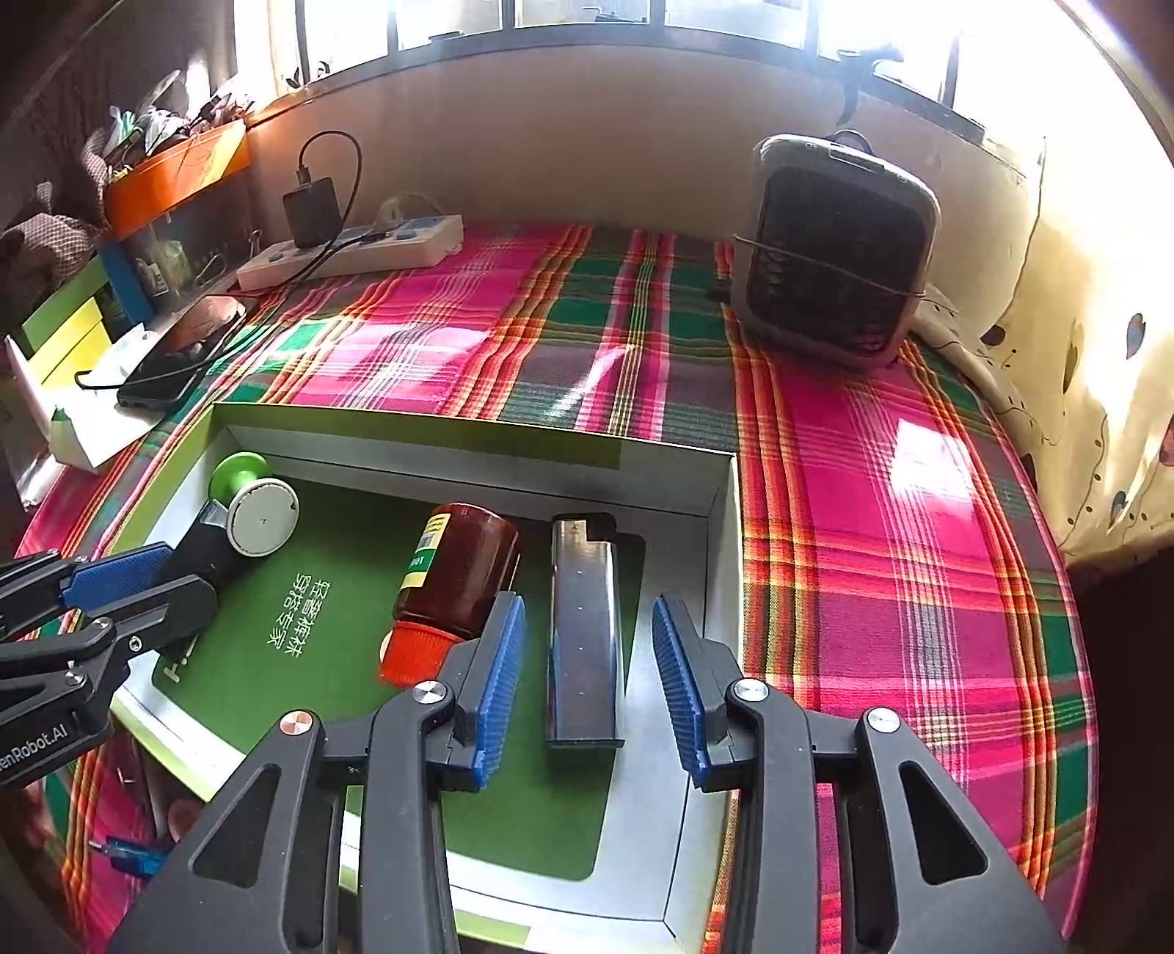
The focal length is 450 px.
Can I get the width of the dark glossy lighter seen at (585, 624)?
0.020 m.
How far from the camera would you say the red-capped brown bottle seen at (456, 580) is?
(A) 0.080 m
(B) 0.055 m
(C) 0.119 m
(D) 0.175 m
(C) 0.119 m
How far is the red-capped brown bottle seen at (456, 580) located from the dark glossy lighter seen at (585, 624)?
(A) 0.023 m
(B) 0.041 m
(B) 0.041 m
